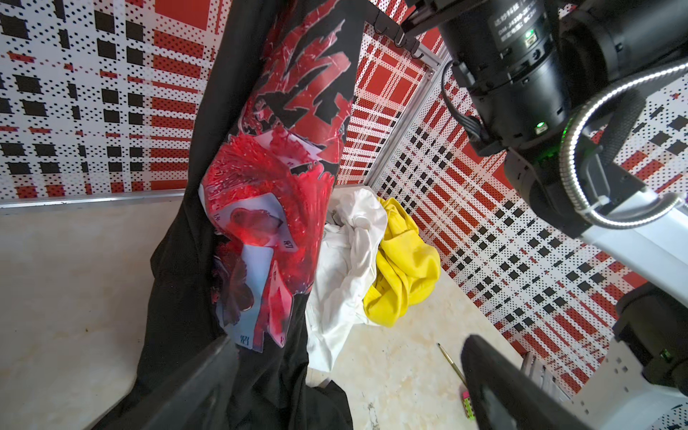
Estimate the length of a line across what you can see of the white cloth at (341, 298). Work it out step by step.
Actual size ≈ 35.2 cm
Edges: (333, 365), (356, 187)
Size in the image = √((356 - 333)² + (365 - 187)²) = 179 px
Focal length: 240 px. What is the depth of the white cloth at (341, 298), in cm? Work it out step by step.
Distance = focal length × actual size / size in the image = 240 × 35.2 / 179 = 47.2 cm
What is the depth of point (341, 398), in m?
0.38
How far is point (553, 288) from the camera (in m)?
0.66
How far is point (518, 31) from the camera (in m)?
0.14
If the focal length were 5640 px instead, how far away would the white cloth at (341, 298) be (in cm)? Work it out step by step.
Distance = focal length × actual size / size in the image = 5640 × 35.2 / 179 = 1109.1 cm
